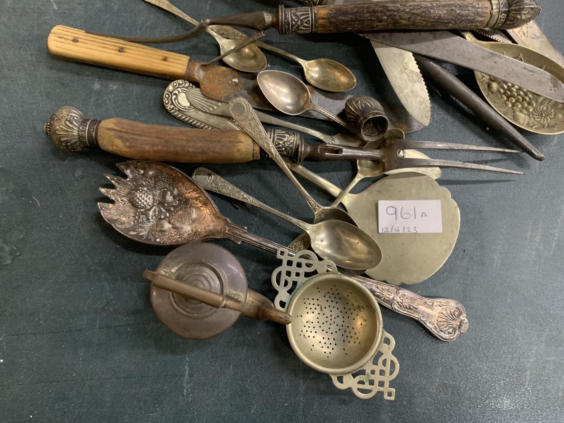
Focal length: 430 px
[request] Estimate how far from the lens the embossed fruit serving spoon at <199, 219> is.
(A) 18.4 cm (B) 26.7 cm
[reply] (B) 26.7 cm
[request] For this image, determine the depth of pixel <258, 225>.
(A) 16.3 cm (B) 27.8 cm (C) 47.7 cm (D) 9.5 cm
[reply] (B) 27.8 cm
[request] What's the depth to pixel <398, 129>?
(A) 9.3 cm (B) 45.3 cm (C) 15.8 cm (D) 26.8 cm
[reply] (D) 26.8 cm
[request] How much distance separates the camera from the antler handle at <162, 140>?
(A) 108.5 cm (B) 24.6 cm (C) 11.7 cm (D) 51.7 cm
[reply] (B) 24.6 cm
